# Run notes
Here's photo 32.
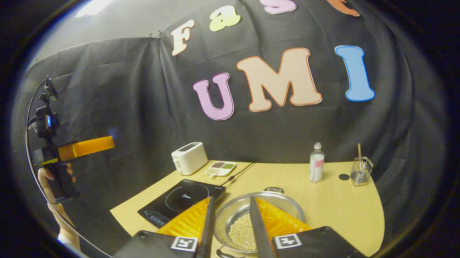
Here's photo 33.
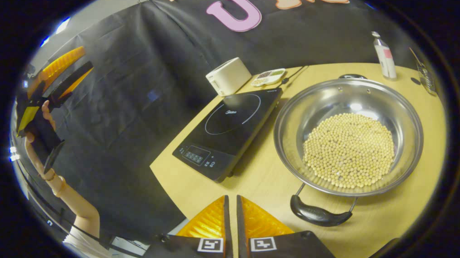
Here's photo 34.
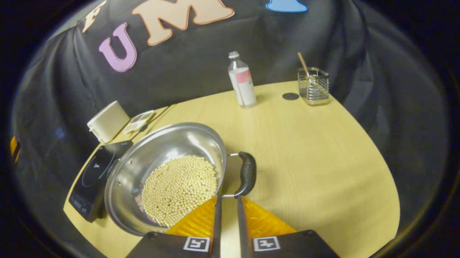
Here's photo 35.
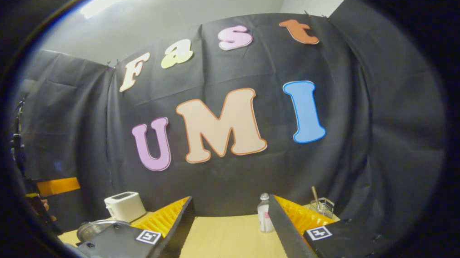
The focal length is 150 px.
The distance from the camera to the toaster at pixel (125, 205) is 50.3 centimetres.
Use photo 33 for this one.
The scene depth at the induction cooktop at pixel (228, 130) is 38.5 centimetres.
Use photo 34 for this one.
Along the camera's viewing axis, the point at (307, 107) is 35.9 centimetres out.
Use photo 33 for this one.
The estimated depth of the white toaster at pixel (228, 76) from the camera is 68.6 centimetres.
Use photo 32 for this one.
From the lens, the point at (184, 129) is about 108.8 centimetres away.
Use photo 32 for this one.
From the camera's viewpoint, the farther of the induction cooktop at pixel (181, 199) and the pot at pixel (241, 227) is the induction cooktop.
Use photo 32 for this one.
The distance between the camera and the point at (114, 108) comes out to 71.3 centimetres.
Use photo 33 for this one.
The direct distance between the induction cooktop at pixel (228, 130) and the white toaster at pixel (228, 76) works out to 42.8 centimetres.
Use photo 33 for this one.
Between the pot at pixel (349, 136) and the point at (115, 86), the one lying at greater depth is the point at (115, 86).
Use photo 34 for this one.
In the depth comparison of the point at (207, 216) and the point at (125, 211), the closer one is the point at (207, 216).
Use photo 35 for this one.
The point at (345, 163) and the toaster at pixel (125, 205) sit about 113.3 centimetres from each other.
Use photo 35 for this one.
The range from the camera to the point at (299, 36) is 60.6 centimetres.
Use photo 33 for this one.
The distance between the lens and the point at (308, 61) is 55.1 centimetres.
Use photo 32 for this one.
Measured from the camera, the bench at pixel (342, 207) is 31.3 centimetres away.
